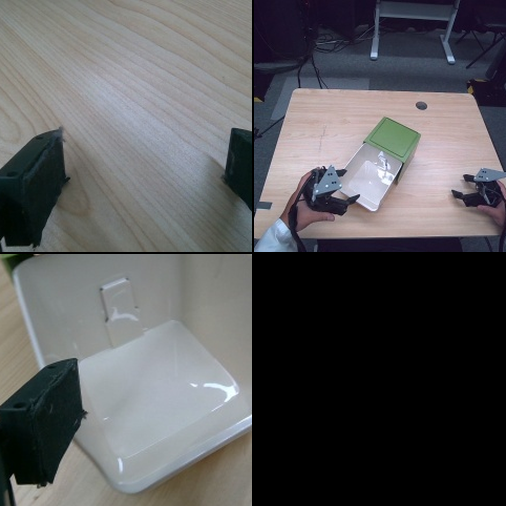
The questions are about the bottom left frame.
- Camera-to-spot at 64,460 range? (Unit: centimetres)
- 21.6 centimeters
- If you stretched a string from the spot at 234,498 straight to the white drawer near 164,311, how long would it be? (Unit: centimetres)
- 19.6 centimeters
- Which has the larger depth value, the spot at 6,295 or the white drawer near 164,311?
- the spot at 6,295
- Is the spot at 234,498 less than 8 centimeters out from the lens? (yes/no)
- no
